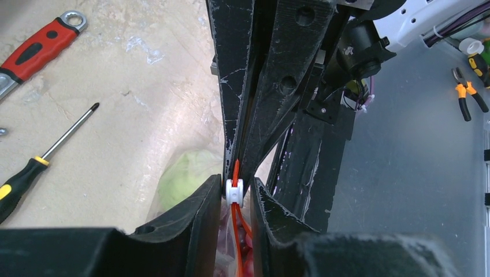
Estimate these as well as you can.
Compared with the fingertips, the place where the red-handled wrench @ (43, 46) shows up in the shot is higher.
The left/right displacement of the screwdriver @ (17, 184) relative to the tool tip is 262 mm to the left.
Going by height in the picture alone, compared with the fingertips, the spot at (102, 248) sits lower.
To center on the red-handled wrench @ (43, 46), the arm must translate left.
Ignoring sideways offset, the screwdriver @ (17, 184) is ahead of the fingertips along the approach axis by 73 mm.
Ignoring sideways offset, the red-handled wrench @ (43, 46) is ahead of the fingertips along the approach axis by 240 mm.
